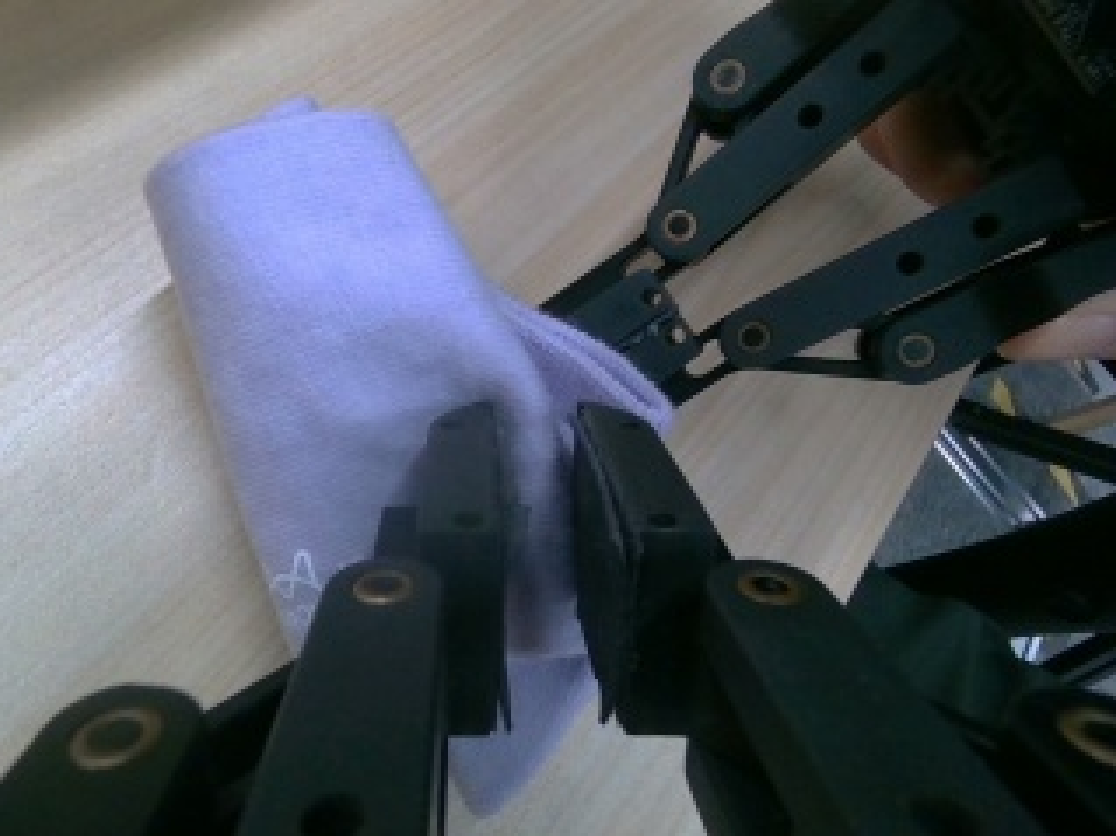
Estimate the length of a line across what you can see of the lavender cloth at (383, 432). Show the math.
True span ≈ 4.7 cm
Opposite edges: (260, 556), (515, 301)
Apparent span = √((515 - 260)² + (556 - 301)²) = 361 px
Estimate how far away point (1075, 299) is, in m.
0.10
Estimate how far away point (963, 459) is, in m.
0.98
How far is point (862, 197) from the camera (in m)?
0.21
